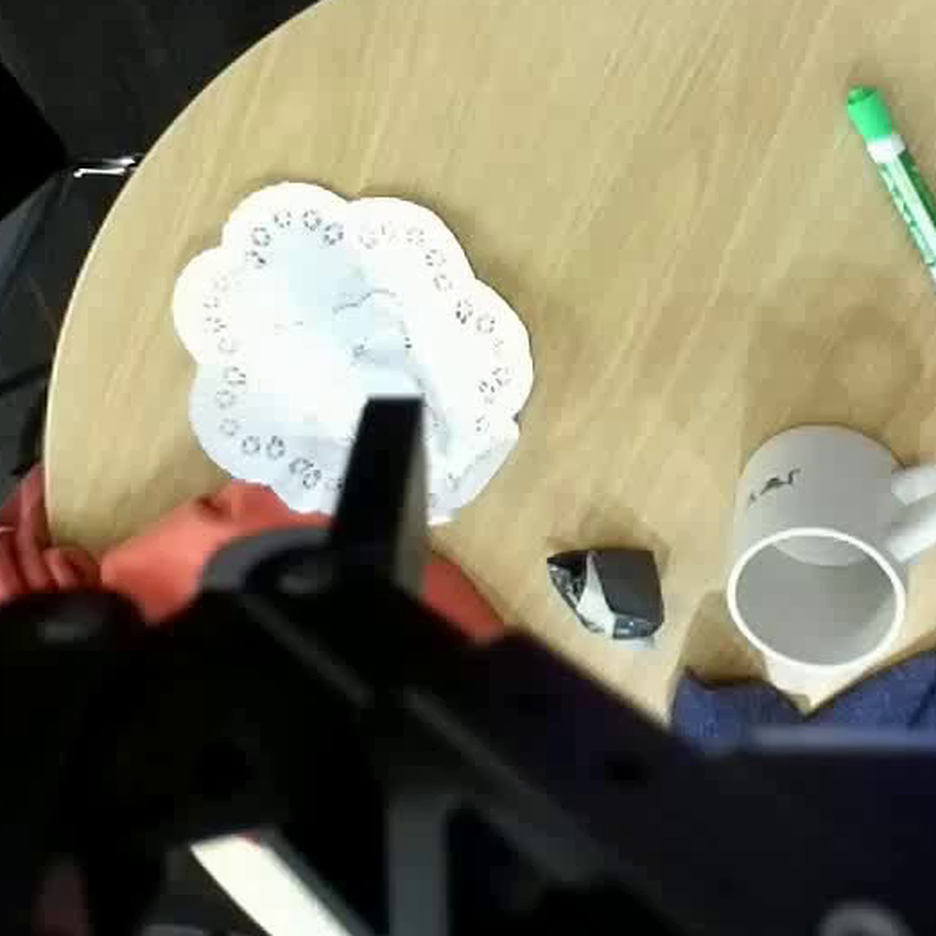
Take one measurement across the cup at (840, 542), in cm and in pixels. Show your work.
Physical span ≈ 12.8 cm
Endpoints: (799, 667), (875, 441)
Span in the image = √((875 − 799)² + (667 − 441)²) = 238 px
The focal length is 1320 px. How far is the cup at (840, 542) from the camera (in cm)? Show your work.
Depth = focal length × physical span ÷ span in the image = 1320 × 12.8 ÷ 238 = 71.0 cm
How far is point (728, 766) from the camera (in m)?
0.09
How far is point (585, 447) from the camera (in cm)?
78.6
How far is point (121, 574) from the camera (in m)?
0.87
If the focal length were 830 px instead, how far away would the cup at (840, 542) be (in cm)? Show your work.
Depth = focal length × physical span ÷ span in the image = 830 × 12.8 ÷ 238 = 44.6 cm
